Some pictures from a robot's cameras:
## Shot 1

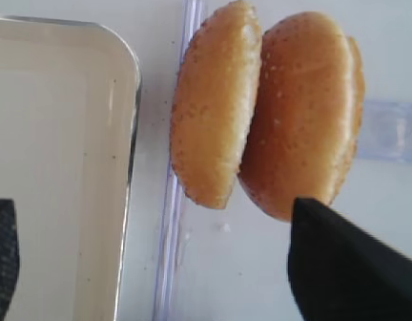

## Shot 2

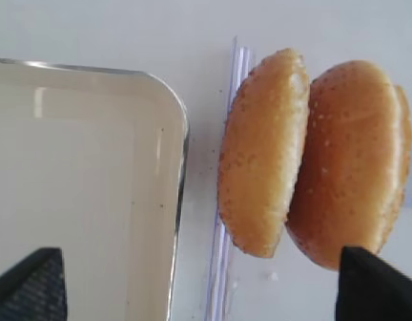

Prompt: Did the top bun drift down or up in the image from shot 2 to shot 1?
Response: up

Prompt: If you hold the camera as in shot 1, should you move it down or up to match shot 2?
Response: up

